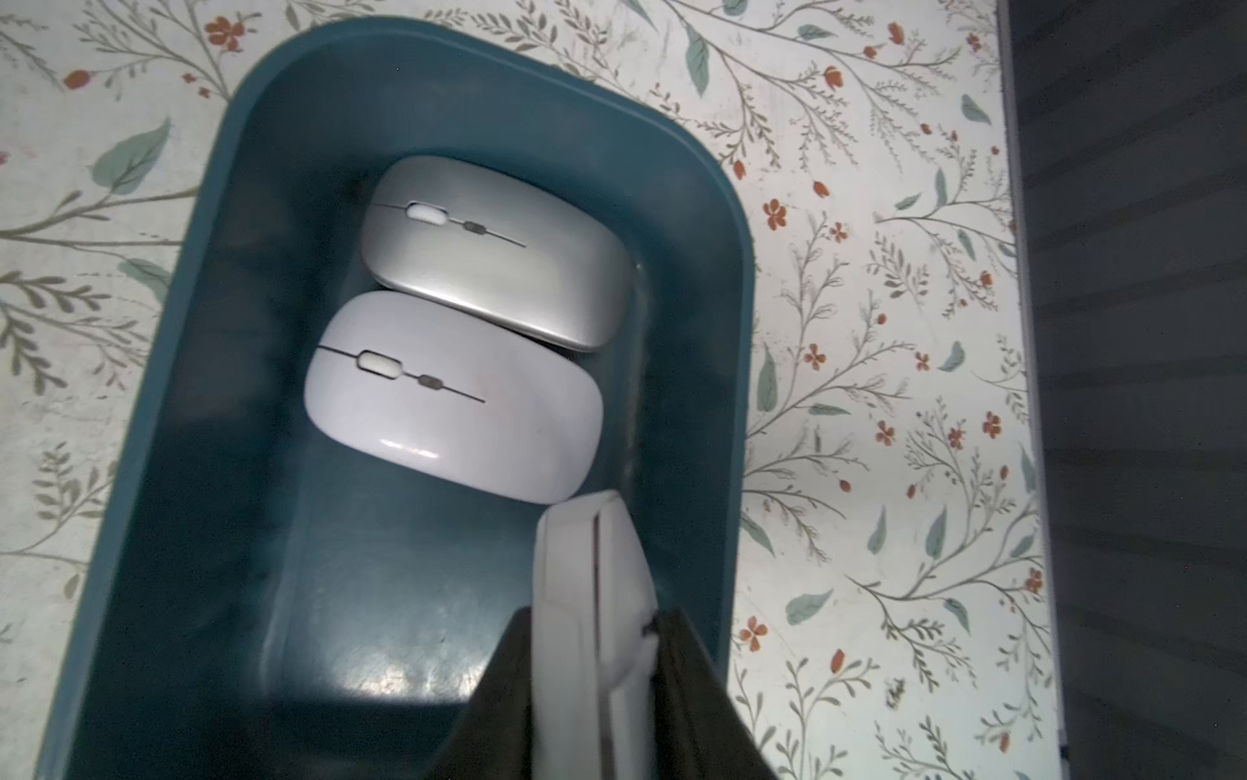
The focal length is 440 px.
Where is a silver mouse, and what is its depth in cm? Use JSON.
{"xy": [493, 249], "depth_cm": 17.1}
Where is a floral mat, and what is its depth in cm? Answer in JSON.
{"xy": [843, 337], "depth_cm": 25.6}
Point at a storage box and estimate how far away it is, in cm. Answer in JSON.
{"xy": [202, 350], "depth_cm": 11.3}
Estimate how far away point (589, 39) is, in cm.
22.6
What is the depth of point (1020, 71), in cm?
39.9
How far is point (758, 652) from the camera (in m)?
0.216
